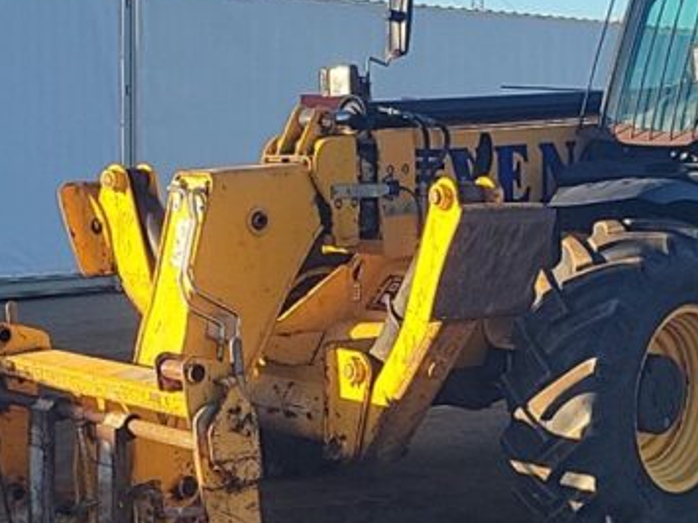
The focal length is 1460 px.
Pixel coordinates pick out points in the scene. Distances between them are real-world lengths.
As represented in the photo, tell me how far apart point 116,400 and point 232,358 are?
0.41m

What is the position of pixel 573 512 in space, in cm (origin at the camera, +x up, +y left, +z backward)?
(-87, -77, -504)

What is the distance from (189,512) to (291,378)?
110 centimetres

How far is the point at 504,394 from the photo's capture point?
5642mm

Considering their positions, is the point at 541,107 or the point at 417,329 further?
the point at 541,107

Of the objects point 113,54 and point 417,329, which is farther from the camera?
point 113,54

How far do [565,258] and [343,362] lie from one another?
0.89 metres

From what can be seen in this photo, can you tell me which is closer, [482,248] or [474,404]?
[482,248]

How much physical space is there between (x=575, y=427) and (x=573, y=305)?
0.43 metres

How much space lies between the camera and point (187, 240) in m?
4.94

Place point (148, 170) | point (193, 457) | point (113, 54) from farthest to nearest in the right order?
point (113, 54)
point (148, 170)
point (193, 457)

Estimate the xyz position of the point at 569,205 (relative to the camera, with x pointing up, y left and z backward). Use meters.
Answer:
(0.21, -0.83, -5.48)

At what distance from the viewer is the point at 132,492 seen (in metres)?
4.72

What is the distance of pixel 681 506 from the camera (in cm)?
538

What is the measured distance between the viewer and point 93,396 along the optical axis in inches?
189

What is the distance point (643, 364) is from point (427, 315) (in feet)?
3.28

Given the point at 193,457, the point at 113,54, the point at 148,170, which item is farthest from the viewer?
the point at 113,54

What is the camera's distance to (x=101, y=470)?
470 cm

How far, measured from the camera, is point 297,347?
5566 millimetres

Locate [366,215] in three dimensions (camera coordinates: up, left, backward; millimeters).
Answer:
(171, -66, -5413)

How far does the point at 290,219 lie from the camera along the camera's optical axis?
16.9 feet

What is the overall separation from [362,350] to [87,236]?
1.34 meters

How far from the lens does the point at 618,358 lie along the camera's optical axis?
5019 millimetres
